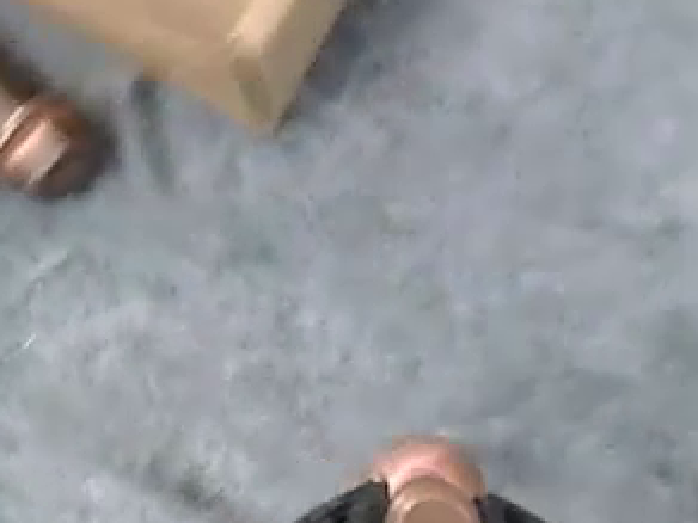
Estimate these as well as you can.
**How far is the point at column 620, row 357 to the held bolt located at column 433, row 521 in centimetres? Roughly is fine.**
Around 10 cm, point to point.

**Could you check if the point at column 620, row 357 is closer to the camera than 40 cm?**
yep

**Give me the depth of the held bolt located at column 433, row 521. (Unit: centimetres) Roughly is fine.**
Around 12 cm.

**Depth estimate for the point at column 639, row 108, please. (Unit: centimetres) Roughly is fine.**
I'd estimate 22 cm.

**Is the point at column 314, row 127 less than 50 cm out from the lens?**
yep

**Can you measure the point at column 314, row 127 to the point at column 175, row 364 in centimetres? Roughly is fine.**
Somewhere around 5 cm.

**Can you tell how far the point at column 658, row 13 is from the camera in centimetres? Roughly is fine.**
About 22 cm.

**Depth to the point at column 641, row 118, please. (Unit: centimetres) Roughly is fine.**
Close to 22 cm.

